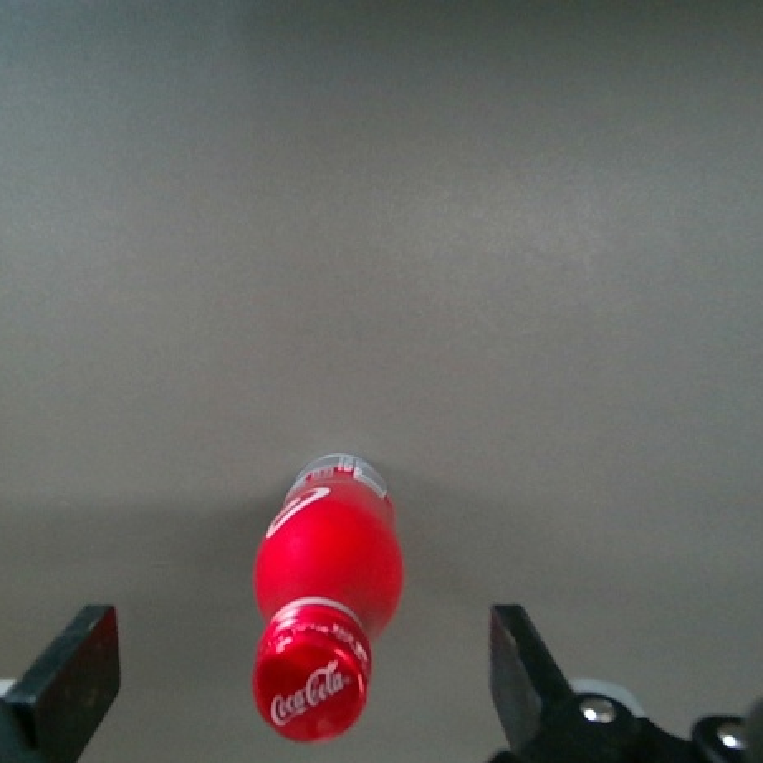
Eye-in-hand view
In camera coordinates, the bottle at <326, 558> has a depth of 0.183 m.
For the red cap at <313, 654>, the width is 0.025 m.
